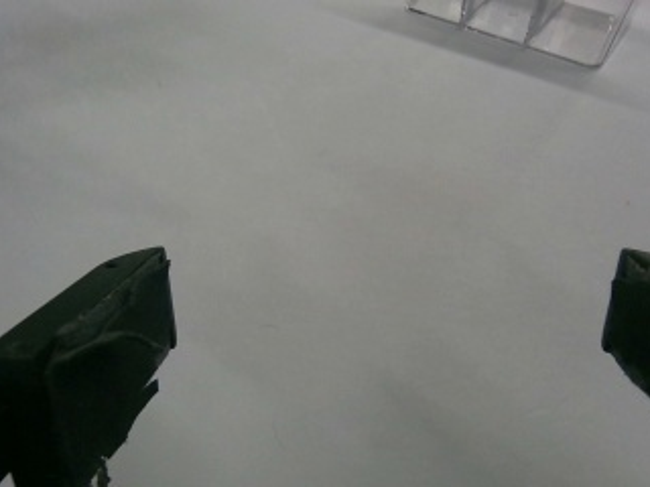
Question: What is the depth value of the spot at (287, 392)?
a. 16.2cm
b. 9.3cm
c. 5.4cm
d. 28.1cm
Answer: a

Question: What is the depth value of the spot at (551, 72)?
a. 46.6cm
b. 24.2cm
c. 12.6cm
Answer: b

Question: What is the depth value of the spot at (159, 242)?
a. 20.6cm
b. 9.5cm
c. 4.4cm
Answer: a

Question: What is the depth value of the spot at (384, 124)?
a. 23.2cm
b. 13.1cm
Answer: a

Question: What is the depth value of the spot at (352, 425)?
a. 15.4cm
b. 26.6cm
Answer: a

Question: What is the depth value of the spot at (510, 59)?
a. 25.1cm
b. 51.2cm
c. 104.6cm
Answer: a

